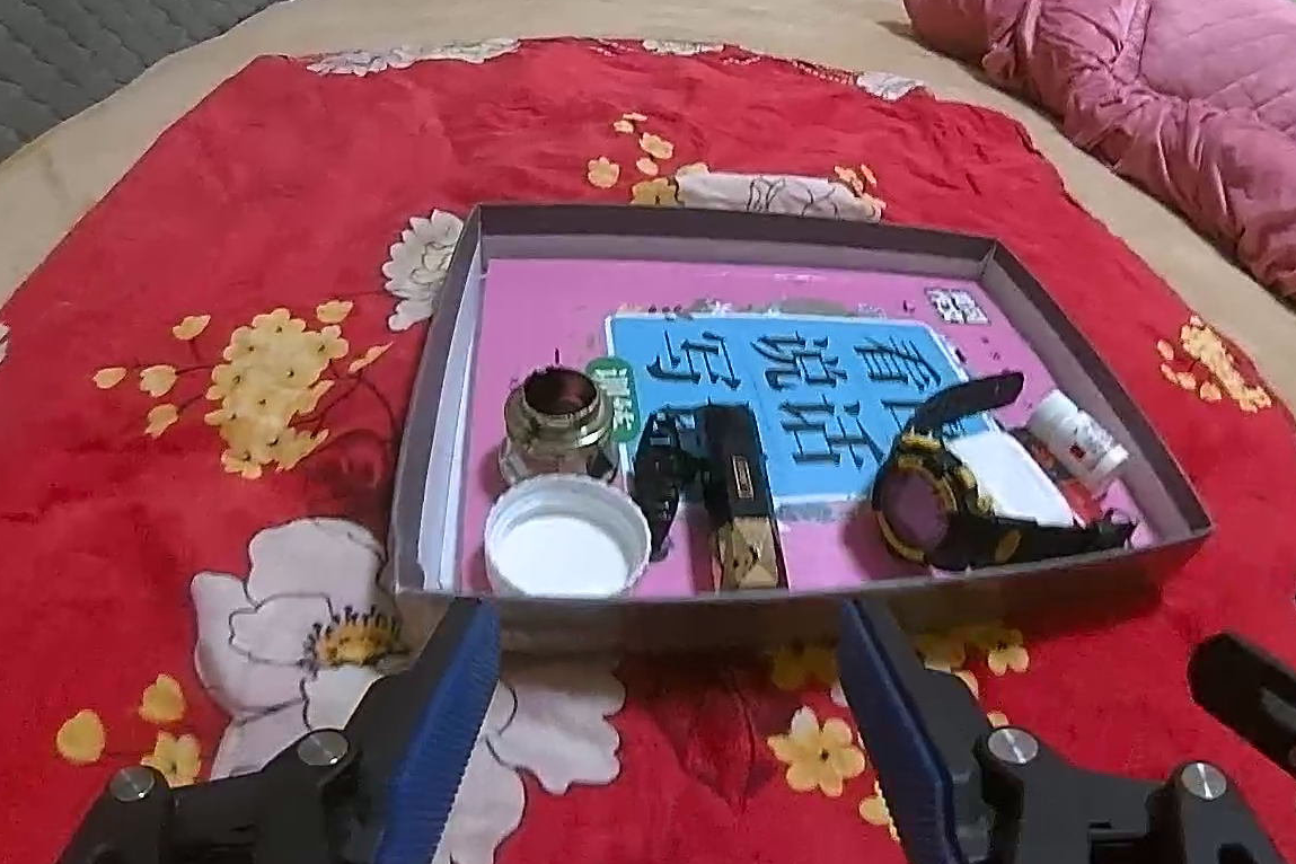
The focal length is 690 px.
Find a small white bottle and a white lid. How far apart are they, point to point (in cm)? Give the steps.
Small white bottle: pixel (1080, 437), depth ≈ 25.8 cm
White lid: pixel (567, 544), depth ≈ 21.3 cm
Gap across the image ≈ 20.8 cm
Depth gap = 25.8 - 21.3 = 4.5 cm
Straight-line distance = √(gap across the image² + depth gap²) = √(20.8² + 4.5²) = 21.3 cm
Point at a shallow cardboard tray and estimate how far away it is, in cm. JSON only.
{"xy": [432, 432], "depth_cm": 23.3}
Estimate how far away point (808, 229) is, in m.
0.358
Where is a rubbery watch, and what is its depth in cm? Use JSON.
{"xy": [940, 507], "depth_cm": 21.0}
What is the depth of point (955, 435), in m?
0.284
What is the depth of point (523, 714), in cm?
18.6
